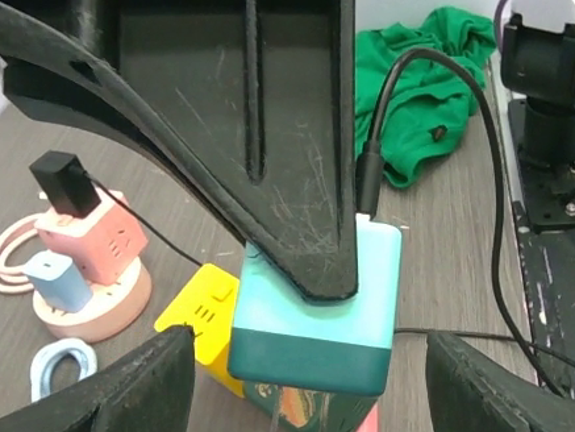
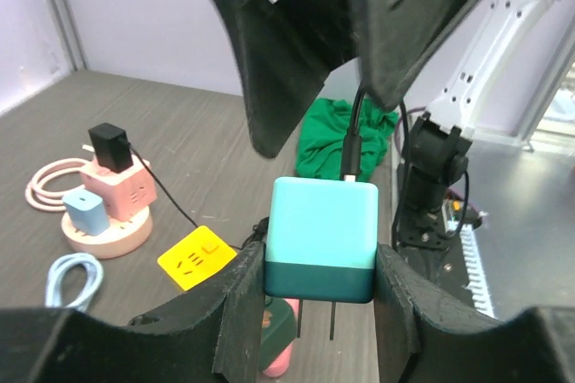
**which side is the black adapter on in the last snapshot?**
Left

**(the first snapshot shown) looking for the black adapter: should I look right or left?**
Left

